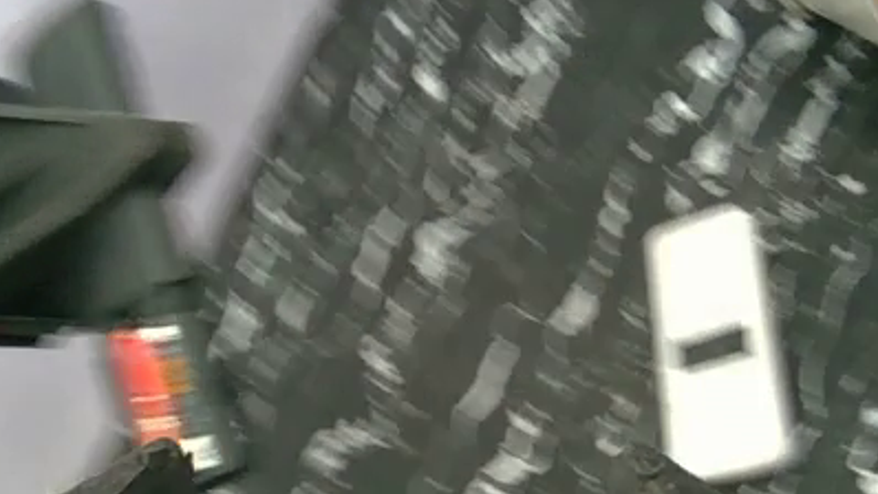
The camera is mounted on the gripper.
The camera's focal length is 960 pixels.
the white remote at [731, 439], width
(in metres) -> roughly 0.058 m
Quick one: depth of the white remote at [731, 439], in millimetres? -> Approximately 429 mm.
